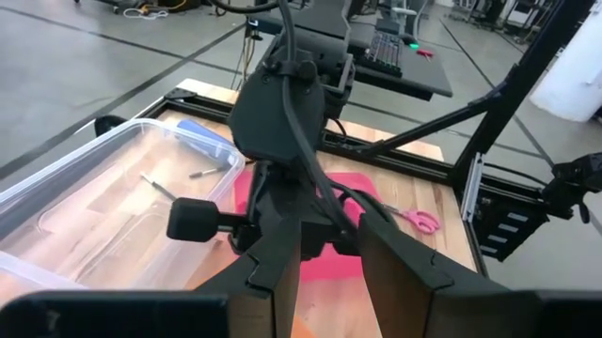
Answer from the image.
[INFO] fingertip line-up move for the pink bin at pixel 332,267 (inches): right by 1.4, down by 10.0
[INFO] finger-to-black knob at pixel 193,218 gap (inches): 6.7
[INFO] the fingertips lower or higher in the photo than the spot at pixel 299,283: higher
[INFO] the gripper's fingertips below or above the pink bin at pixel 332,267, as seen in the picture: above
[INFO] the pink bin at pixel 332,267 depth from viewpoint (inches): 19.1
